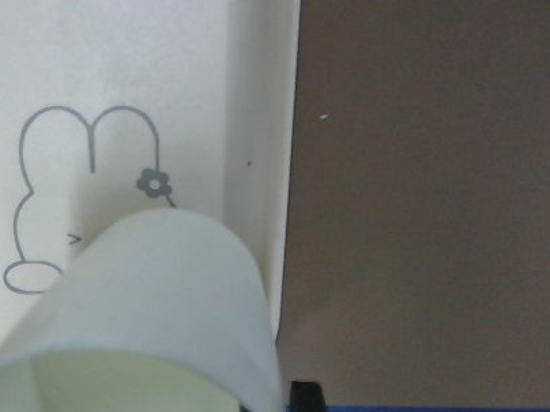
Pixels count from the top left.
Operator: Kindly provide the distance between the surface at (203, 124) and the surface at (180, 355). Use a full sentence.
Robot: The vector from the surface at (203, 124) to the surface at (180, 355) has a length of 8.2 centimeters.
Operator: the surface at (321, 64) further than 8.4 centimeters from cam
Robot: yes
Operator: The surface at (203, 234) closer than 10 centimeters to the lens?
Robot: no
